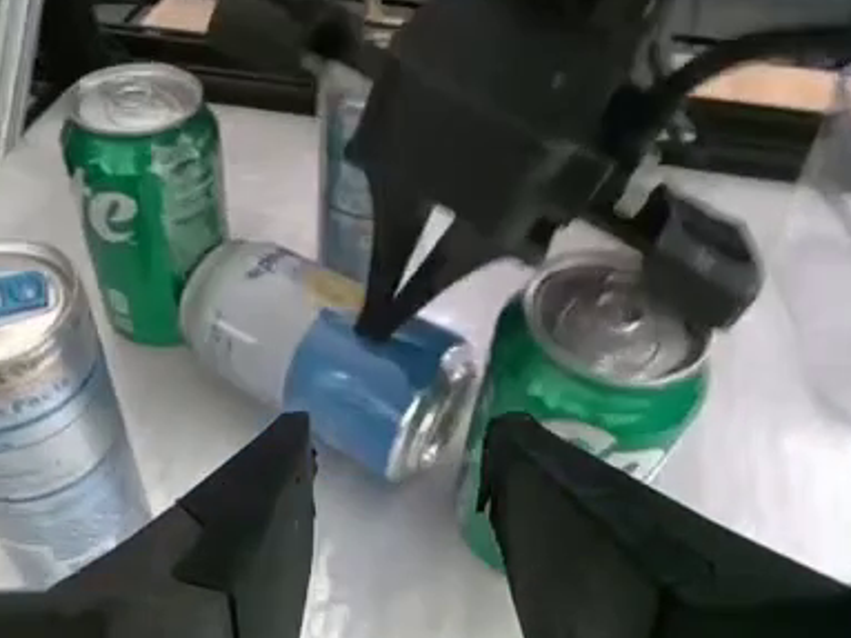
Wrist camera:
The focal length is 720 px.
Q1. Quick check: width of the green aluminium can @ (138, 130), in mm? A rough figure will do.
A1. 59mm

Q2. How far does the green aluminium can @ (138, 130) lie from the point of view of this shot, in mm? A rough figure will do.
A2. Roughly 283mm.

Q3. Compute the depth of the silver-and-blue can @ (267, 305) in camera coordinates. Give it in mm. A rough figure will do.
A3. It's about 289mm away.

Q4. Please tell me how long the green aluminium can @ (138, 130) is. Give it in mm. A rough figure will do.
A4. My estimate is 127mm.

